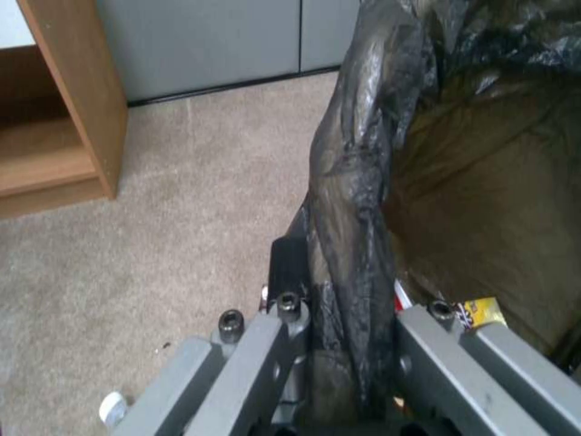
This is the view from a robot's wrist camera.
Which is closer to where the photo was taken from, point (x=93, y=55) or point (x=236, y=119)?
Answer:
Point (x=93, y=55)
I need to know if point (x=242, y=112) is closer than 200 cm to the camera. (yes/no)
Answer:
Yes
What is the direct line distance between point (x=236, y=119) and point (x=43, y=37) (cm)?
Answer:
49.0 cm
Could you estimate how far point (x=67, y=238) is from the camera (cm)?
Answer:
70.0 cm
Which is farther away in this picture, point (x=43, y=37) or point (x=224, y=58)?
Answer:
Point (x=224, y=58)
